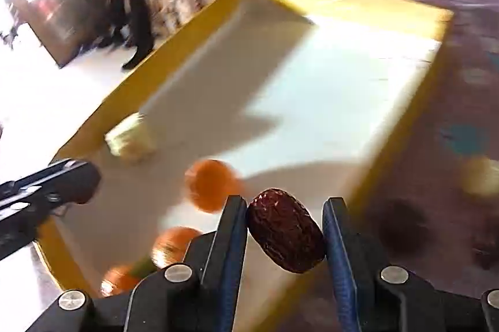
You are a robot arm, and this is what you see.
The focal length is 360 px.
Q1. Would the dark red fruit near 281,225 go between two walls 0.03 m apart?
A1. Yep

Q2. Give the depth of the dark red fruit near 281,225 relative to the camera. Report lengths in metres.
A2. Approximately 0.106 m

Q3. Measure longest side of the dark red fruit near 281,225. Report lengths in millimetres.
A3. Approximately 29 mm

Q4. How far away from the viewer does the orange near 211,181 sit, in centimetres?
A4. Approximately 21.0 cm

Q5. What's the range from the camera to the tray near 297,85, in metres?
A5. Approximately 0.284 m

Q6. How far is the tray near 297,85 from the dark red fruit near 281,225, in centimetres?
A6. Approximately 18.8 cm

